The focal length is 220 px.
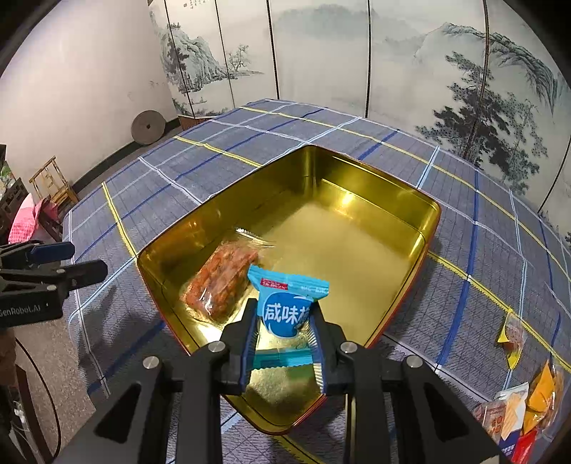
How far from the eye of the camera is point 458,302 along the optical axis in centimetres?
15.6

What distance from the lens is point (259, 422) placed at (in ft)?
0.281

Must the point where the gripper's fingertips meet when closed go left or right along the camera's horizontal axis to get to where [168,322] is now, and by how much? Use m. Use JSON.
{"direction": "left", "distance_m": 0.074}

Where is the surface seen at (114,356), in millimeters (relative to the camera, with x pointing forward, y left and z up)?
(146, 162, -106)

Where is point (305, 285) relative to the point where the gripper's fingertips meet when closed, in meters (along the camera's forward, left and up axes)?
(-0.016, -0.012, 0.016)

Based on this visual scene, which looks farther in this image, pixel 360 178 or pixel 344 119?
pixel 344 119

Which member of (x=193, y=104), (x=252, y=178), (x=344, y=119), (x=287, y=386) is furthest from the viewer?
(x=193, y=104)

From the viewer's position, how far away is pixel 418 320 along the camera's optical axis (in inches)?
6.08

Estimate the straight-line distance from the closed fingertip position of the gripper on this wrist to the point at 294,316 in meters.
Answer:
0.030

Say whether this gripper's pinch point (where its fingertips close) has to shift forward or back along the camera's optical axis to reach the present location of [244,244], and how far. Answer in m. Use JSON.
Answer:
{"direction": "forward", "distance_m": 0.069}

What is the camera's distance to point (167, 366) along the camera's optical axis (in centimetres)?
6.6

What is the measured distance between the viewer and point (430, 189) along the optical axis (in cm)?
26.3

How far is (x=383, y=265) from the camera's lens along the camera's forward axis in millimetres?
193

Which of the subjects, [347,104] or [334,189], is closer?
[334,189]

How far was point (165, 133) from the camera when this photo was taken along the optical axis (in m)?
2.387

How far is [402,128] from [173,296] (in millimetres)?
1030

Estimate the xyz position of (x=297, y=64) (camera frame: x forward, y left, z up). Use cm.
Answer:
(81.3, -7.9, 91.1)

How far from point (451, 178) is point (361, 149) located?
173mm

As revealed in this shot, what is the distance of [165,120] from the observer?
2.307 m

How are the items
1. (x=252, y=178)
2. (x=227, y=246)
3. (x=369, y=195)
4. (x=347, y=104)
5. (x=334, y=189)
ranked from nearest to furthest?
(x=227, y=246) < (x=252, y=178) < (x=369, y=195) < (x=334, y=189) < (x=347, y=104)

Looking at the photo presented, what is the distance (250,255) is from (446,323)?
0.190 m

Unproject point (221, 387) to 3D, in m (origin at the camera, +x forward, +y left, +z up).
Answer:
(0.063, 0.021, -0.049)

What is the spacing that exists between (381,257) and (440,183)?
8.20 inches

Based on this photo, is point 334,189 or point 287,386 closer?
point 287,386

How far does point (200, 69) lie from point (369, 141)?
1606mm

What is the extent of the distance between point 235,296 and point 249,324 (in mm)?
86

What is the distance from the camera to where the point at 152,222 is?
258 millimetres
